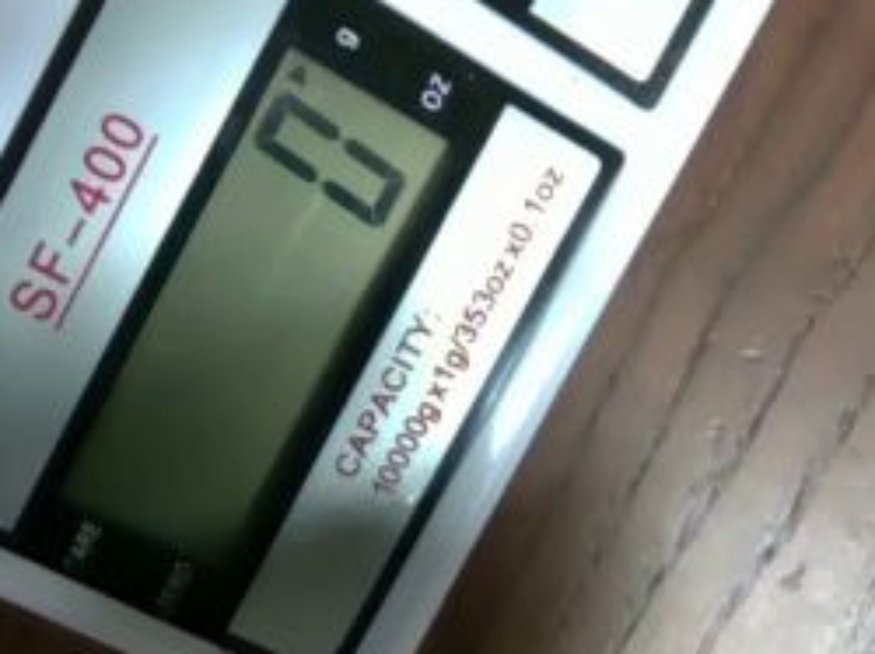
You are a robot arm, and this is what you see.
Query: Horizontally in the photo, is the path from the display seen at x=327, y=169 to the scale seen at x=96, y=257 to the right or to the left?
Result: left
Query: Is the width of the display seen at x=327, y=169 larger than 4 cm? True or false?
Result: False.
